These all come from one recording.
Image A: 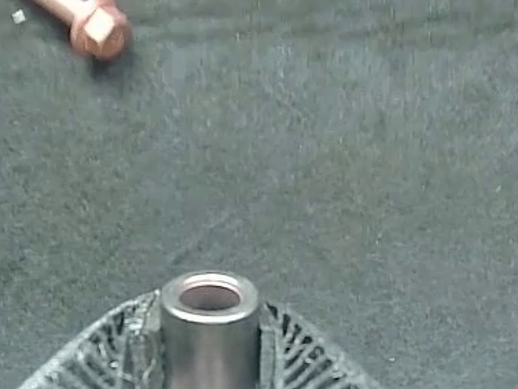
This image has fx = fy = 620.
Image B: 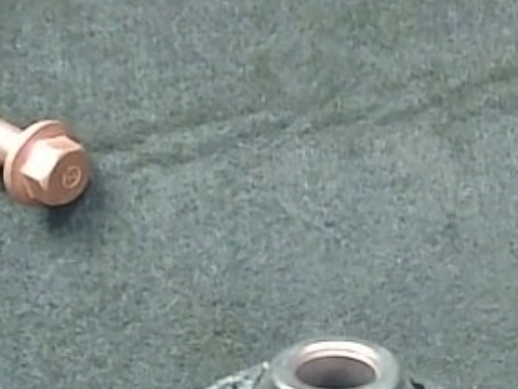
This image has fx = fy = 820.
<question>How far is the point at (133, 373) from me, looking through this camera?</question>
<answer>19.4 centimeters.</answer>
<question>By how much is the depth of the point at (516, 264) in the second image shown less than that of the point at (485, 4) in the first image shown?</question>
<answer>3.2 centimeters.</answer>
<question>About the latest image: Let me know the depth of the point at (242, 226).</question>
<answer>20.0 centimeters.</answer>
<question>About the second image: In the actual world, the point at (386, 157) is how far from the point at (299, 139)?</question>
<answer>2.2 centimeters.</answer>
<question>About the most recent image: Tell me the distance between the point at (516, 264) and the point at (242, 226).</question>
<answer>6.6 centimeters.</answer>
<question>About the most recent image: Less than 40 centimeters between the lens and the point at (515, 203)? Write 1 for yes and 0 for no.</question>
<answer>1</answer>
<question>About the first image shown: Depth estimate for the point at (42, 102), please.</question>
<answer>21.0 centimeters.</answer>
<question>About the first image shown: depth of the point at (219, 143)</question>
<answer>20.8 centimeters.</answer>
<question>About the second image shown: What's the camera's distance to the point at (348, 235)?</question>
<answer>19.4 centimeters.</answer>
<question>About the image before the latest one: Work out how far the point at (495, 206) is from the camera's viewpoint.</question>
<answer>20.4 centimeters.</answer>
